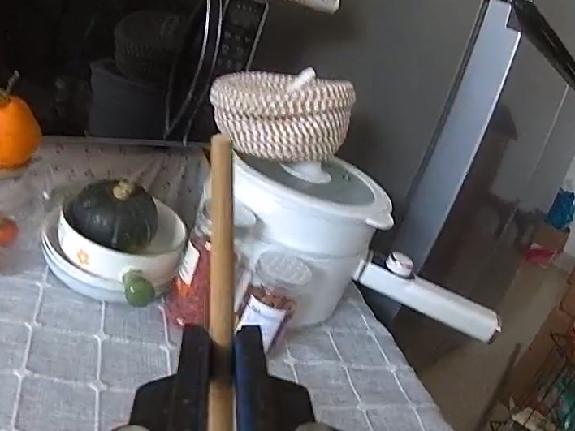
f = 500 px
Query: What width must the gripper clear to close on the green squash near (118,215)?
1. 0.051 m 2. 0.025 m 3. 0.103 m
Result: 3
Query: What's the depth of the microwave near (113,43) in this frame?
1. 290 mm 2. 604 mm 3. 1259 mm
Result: 2
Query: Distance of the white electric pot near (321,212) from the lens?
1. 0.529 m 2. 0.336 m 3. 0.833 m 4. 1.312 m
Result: 1
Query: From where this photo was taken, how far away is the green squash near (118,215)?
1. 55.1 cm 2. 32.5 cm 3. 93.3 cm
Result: 1
